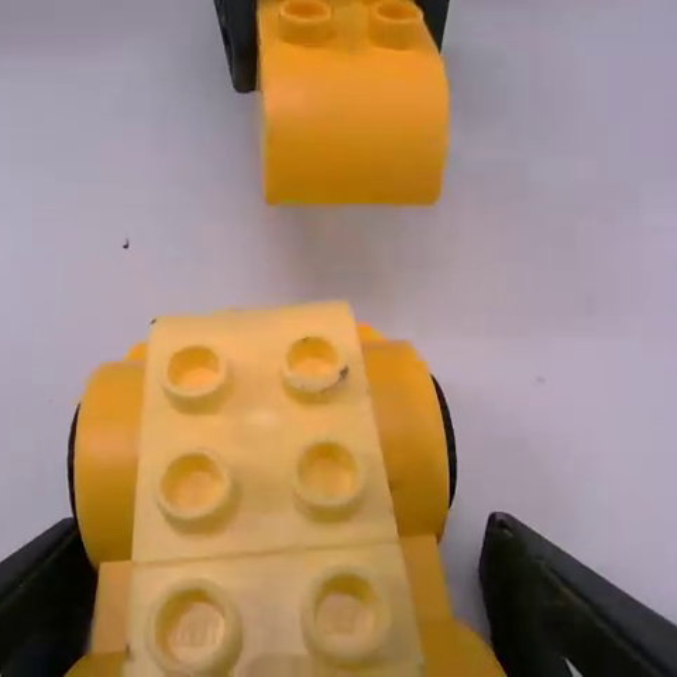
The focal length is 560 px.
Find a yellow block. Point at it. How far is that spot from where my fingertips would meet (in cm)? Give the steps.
Where the fingertips would meet: pixel (286, 547), depth ≈ 9.5 cm
Yellow block: pixel (351, 69), depth ≈ 9.2 cm
Ahead = object depth − fingertip depth = 9.2 − 9.5 = -0.3 cm
Right of the fingertips ≈ 1.1 cm
Down from the fingertips ≈ -8.1 cm
Distance = √(ahead² + right² + down²) = √((-0.3)² + 1.1² + (-8.1)²) = 8.2 cm
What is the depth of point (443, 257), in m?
0.146
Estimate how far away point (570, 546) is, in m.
0.102
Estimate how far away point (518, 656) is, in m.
0.081
